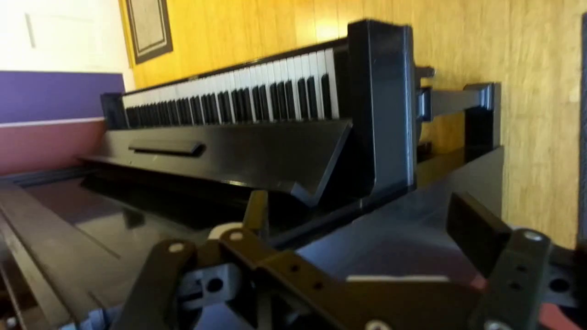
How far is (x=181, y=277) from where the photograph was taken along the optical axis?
0.10 m

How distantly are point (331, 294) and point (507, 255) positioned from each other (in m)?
0.06

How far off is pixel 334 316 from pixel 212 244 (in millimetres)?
59

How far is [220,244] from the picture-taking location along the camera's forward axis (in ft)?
0.36

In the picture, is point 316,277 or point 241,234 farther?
point 241,234

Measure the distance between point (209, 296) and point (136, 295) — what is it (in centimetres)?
3.1

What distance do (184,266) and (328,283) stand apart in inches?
1.73

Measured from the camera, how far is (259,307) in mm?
99

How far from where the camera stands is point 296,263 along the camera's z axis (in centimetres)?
9.5

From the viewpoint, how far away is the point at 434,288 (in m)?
0.09

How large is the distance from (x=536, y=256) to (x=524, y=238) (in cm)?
1.5

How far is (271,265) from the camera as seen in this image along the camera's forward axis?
93 mm

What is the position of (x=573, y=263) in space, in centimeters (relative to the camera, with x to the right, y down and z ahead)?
(9.1, 3.2, 11.0)

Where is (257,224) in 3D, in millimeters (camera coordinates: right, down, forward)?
(-14, 22, 128)

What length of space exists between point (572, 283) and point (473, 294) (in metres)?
0.05

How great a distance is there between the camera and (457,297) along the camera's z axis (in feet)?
0.29

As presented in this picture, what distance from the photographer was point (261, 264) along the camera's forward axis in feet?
0.31

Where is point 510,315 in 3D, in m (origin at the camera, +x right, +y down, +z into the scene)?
(0.046, 0.032, 0.072)

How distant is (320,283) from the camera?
0.09m
